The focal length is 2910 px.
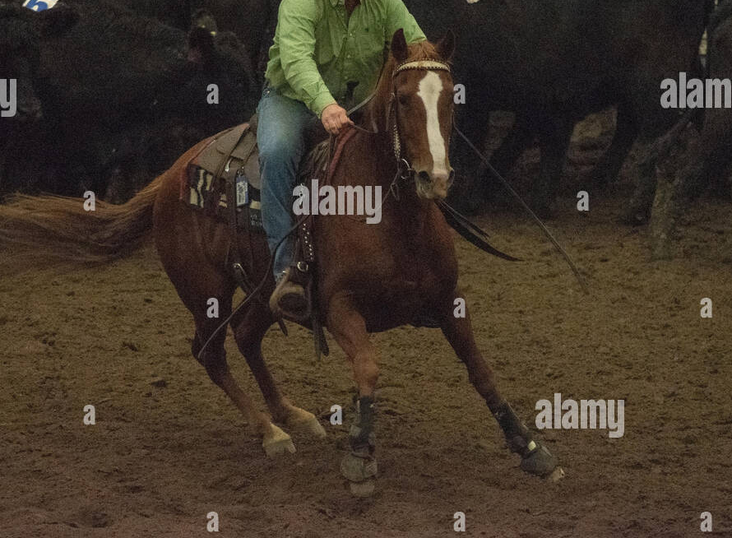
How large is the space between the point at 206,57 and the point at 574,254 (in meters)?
2.60

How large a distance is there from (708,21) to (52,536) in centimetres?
956

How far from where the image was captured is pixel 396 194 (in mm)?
9476

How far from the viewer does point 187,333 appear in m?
13.7

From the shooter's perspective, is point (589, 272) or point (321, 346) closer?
point (321, 346)

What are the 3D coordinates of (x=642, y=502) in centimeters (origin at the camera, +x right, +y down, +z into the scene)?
(91, 77, 963)

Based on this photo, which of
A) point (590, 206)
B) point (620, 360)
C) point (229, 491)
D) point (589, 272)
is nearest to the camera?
point (229, 491)

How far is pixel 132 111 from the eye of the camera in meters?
17.5

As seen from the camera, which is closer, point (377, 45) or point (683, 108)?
point (377, 45)

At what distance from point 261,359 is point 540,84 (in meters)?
7.25

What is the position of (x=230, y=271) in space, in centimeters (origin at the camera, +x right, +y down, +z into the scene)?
(-50, 1, 1086)

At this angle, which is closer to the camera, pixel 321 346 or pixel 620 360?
pixel 321 346

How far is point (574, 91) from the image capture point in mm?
18160

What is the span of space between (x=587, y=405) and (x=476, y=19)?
721 cm

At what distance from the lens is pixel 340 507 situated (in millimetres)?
9555

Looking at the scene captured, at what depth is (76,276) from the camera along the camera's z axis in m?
15.7

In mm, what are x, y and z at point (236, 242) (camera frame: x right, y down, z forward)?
(-474, -98, 10659)

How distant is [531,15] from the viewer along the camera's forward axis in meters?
18.4

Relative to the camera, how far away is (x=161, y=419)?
1162cm

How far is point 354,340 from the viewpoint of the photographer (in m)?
9.48

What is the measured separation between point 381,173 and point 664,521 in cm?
147

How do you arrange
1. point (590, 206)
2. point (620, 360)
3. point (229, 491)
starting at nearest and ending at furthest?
point (229, 491) → point (620, 360) → point (590, 206)

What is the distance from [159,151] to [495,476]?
9.17m
